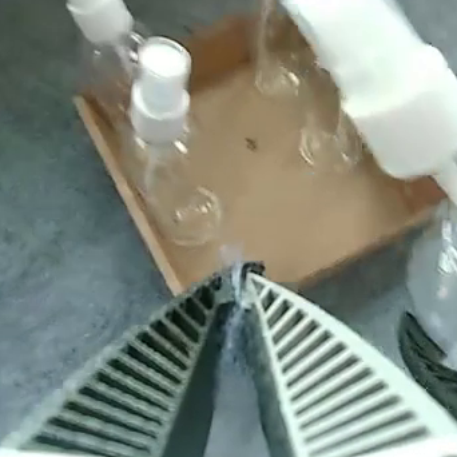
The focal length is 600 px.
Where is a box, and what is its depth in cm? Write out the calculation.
Location: (298, 219)
Edge pixels: (198, 34), (323, 276)
Apparent size = sqrt((323 - 198)^2 + (276 - 34)^2) = 272 px
Physical size: about 15.9 cm
Distance = focal length * physical size / apparent size = 600 * 15.9 / 272 = 35.1 cm
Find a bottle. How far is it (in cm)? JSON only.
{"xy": [185, 209], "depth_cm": 35.5}
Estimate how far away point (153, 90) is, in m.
0.226
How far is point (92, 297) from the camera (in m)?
0.339
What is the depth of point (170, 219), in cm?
35.2
